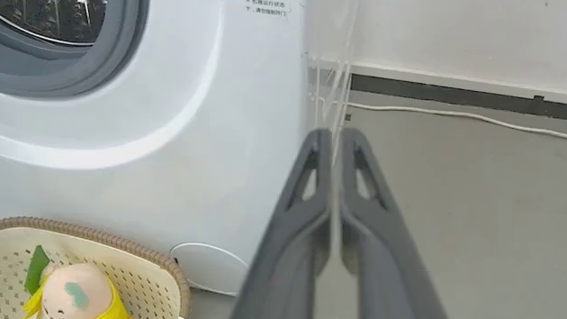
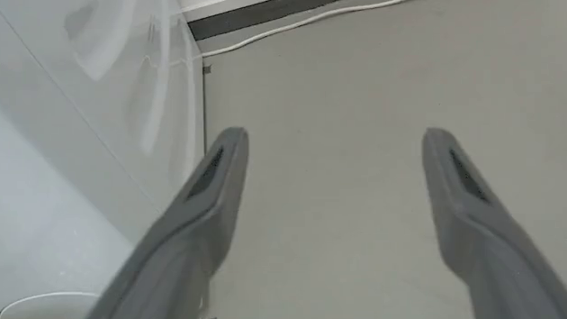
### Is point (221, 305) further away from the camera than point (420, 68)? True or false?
False.

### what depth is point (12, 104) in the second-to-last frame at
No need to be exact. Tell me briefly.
Looks like 0.49 metres.

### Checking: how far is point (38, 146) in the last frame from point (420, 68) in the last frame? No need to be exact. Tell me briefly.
~0.55 metres

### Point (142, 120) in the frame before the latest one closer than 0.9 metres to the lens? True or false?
True.

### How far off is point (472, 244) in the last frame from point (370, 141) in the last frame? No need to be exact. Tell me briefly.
Around 0.54 metres.

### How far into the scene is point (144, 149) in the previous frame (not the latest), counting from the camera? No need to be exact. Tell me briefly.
It's 0.45 metres away.

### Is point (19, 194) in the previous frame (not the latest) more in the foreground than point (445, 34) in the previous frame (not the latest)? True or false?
True.

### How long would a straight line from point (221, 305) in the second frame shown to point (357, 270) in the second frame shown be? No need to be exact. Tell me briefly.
Around 0.16 metres, point to point.

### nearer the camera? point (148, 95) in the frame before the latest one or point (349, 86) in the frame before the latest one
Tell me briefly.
Point (148, 95) in the frame before the latest one.

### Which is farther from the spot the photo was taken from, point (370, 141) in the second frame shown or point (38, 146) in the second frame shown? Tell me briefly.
It's point (370, 141) in the second frame shown.

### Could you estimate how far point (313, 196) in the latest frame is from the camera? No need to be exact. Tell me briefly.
It's about 0.58 metres away.

